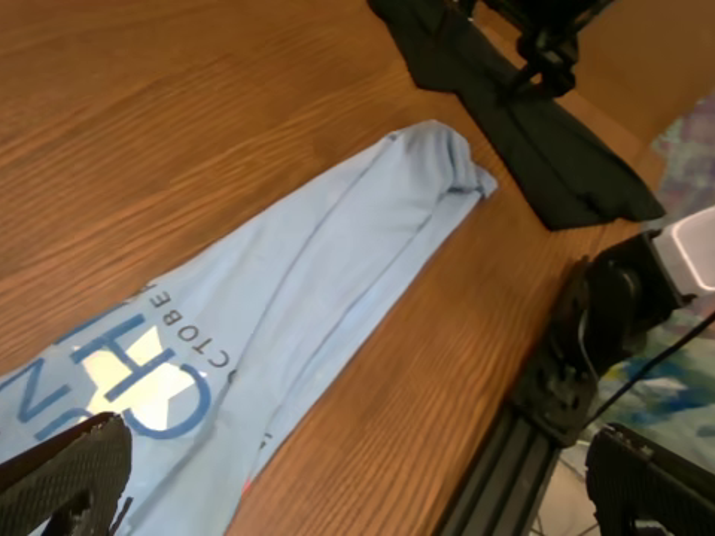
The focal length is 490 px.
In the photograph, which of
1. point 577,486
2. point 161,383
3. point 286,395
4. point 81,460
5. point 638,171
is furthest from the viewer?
point 577,486

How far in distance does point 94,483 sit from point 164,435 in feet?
0.904

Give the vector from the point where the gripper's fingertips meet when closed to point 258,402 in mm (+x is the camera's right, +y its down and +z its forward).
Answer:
(-73, 65, 260)

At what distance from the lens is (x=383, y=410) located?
15.92 inches

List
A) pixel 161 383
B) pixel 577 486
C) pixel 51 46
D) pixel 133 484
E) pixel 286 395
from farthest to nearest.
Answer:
pixel 577 486
pixel 51 46
pixel 286 395
pixel 161 383
pixel 133 484

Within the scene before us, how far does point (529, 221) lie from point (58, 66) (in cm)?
55.1

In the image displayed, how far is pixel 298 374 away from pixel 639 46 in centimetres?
75.1

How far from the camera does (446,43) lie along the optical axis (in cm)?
76.6

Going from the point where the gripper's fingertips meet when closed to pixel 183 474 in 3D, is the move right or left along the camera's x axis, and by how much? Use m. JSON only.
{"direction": "left", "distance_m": 0.112}

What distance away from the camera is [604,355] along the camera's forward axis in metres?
0.416

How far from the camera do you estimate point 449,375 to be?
443mm

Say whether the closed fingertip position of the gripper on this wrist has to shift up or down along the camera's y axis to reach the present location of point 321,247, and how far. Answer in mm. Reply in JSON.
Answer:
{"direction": "up", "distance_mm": 53}

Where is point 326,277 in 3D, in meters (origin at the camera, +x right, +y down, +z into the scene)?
(-0.029, 0.009, 0.455)

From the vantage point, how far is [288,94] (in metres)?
0.584

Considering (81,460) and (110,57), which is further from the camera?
(110,57)

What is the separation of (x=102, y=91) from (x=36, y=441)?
34.7 centimetres

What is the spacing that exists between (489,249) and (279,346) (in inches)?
10.92

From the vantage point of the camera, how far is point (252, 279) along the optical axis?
42.7 centimetres

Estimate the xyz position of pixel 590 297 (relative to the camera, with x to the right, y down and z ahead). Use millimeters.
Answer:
(191, 24, 394)

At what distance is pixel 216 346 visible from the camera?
0.380m

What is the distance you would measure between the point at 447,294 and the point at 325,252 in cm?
13.2

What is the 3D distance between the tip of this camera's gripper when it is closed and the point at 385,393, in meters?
0.327

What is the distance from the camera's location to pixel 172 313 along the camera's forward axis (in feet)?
1.260

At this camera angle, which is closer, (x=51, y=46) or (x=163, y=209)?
(x=163, y=209)

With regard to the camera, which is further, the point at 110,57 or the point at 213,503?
the point at 110,57

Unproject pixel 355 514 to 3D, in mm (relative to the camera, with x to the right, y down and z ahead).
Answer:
(-2, 181, 353)

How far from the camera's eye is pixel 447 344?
0.461 metres
